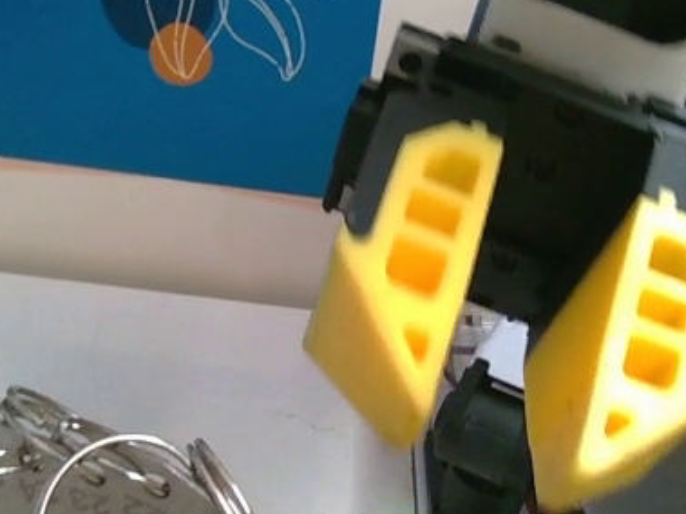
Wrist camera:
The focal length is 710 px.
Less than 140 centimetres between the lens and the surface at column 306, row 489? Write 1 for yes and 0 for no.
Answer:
1
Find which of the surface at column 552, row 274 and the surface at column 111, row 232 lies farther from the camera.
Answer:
From the camera's viewpoint, the farther of the surface at column 552, row 274 and the surface at column 111, row 232 is the surface at column 111, row 232.
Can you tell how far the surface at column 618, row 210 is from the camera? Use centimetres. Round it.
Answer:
The surface at column 618, row 210 lies at roughly 16 centimetres from the camera.
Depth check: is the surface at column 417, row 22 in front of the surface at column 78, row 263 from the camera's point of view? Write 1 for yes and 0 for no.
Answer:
1
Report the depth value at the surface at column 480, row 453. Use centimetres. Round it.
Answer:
The estimated depth of the surface at column 480, row 453 from the camera is 47 centimetres.
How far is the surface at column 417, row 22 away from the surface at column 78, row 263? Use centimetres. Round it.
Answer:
The 3D distance between the surface at column 417, row 22 and the surface at column 78, row 263 comes to 46 centimetres.
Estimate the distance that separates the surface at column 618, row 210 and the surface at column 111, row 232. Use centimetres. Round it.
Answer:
The actual distance between the surface at column 618, row 210 and the surface at column 111, row 232 is close to 73 centimetres.
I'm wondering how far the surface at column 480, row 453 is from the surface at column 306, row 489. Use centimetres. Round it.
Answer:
Going straight from the surface at column 306, row 489 to the surface at column 480, row 453 covers 17 centimetres.
